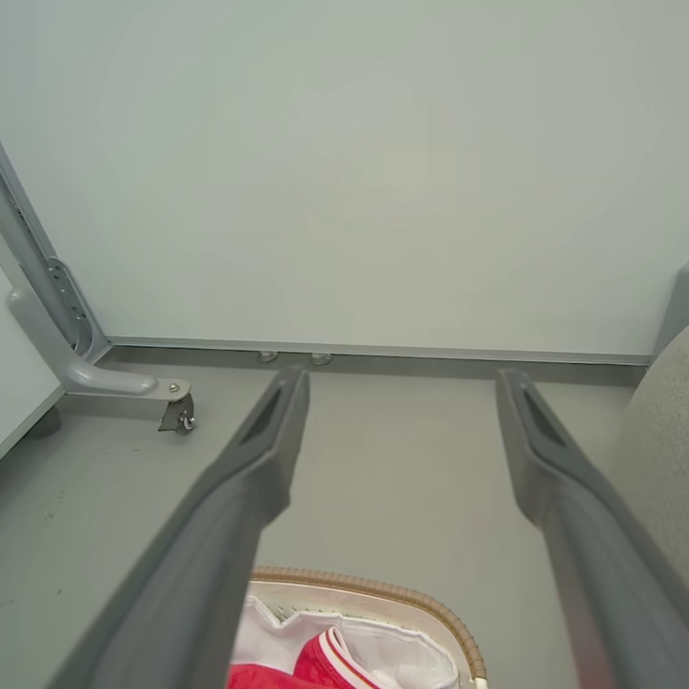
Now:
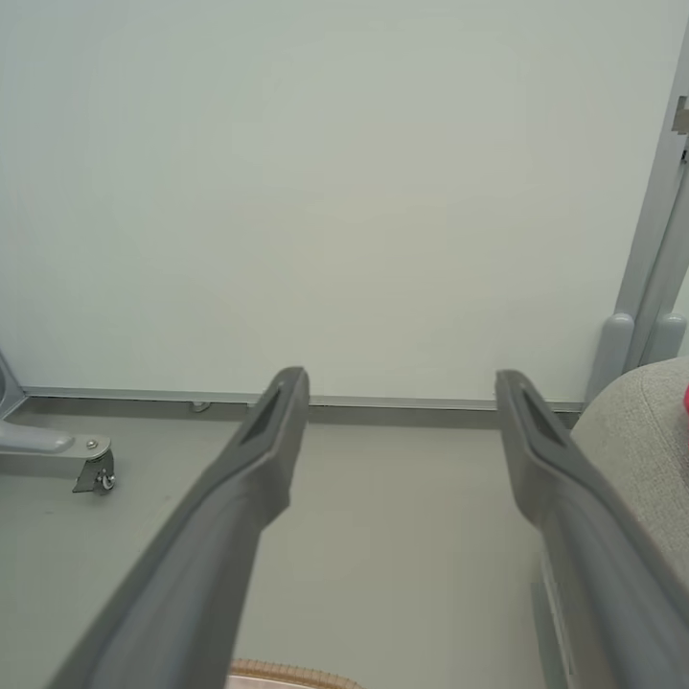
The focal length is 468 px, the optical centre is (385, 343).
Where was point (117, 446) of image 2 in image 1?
[196, 389]
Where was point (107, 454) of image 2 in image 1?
[188, 397]
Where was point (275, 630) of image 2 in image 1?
[346, 558]
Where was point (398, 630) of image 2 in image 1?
[462, 564]
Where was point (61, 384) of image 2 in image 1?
[141, 334]
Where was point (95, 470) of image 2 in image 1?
[177, 411]
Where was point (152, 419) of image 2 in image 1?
[223, 368]
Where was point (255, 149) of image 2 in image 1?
[325, 95]
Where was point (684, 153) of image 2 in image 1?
out of view
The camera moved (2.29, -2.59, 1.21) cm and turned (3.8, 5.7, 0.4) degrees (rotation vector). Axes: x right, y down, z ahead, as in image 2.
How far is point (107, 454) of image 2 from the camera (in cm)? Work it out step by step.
In image 1: (188, 397)
Lens distortion: small
Corrected for the turn = (188, 397) rotated by (-3.8, -5.7, -0.4) degrees = (129, 434)
Disparity in x = 129 - 107 = 22 px
Pixels from centre = 129 - 385 = -256 px
Depth = (focal length * move right - pixels from centre * move ahead) / disparity = (468 * 2.29 - (-256) * 1.21) / 22 = (1071.72 - (-309.76)) / 22 = 1381.48 / 22 = 62.8 cm
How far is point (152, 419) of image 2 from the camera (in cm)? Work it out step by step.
In image 1: (223, 368)
Lens distortion: small
Corrected for the turn = (223, 368) rotated by (-3.8, -5.7, -0.4) degrees = (168, 402)
Disparity in y = 402 - 419 = -17 px
Pixels from centre = 402 - 343 = 59 px
Depth = (focal length * move down - pixels from centre * move ahead) / disparity = (468 * (-2.59) - 59 * 1.21) / (-17) = (-1212.12 - 71.39) / (-17) = -1283.51 / (-17) = 75.5 cm
